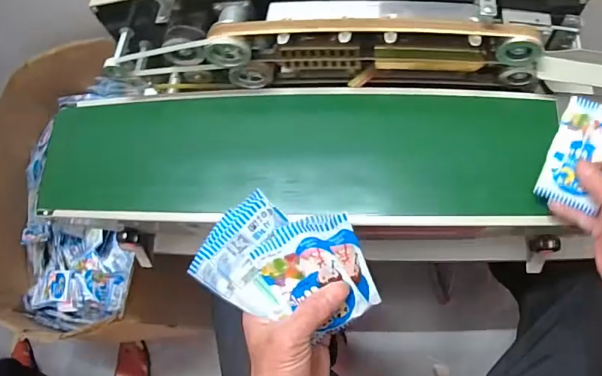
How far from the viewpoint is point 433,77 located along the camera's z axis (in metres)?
0.488

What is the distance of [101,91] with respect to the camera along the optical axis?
946 millimetres

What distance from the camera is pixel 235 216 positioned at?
37.9 cm

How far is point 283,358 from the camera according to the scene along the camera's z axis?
0.347 m

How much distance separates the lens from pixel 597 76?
0.418m

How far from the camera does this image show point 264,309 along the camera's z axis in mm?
381
